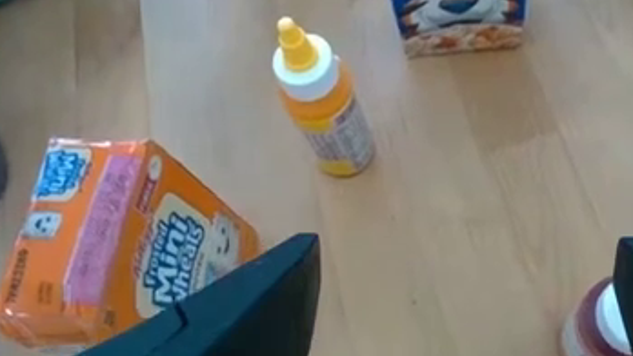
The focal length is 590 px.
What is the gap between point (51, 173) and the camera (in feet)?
0.759

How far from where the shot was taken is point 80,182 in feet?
0.741

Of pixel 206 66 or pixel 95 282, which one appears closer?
pixel 95 282

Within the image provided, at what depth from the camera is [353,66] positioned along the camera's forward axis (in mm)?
368

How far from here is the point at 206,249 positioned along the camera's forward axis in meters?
0.280

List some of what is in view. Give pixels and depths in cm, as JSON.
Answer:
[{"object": "red-capped jar", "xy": [602, 331], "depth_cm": 19.7}]

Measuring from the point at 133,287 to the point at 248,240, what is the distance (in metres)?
0.102

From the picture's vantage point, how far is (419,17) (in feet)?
1.064

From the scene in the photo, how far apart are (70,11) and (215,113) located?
0.488 feet

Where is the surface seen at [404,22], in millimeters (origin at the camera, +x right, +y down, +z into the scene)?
(51, -89, 331)

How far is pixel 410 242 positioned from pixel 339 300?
4.8cm

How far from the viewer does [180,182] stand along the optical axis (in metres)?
0.256

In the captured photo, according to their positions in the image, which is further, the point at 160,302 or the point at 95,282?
the point at 160,302

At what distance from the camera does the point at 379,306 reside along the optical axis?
12.04 inches

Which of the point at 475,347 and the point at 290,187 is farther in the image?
the point at 290,187

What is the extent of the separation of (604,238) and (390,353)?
0.413 ft

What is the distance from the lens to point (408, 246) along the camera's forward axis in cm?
31.4

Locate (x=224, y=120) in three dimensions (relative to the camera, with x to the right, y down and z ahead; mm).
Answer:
(-55, -35, 375)
